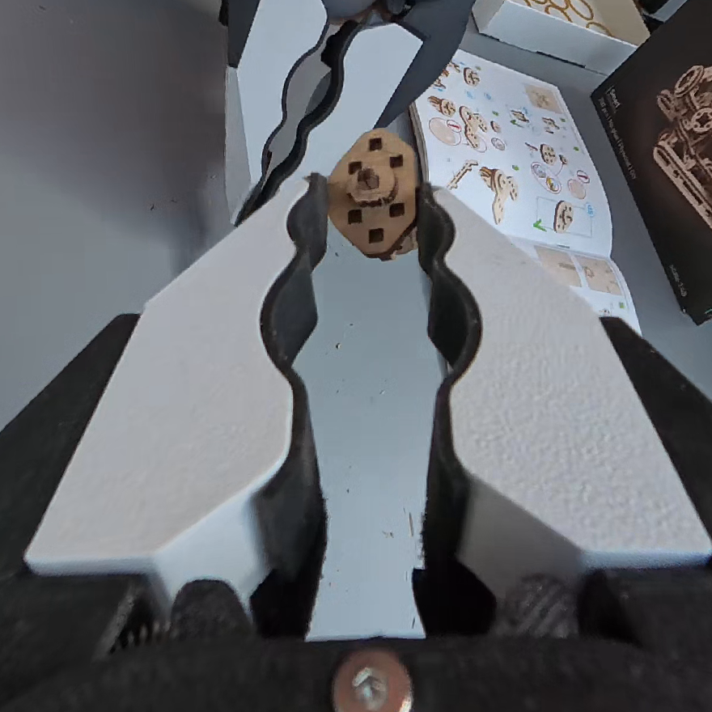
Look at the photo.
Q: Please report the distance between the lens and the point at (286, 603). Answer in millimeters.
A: approximately 248 millimeters
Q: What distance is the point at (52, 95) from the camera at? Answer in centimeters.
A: approximately 27.4 centimeters
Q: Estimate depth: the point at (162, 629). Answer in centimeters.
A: approximately 7.2 centimeters
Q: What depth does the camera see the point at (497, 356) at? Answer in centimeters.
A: approximately 8.8 centimeters
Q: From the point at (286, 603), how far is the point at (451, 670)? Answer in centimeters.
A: approximately 20.1 centimeters
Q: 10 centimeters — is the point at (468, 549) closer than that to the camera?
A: yes
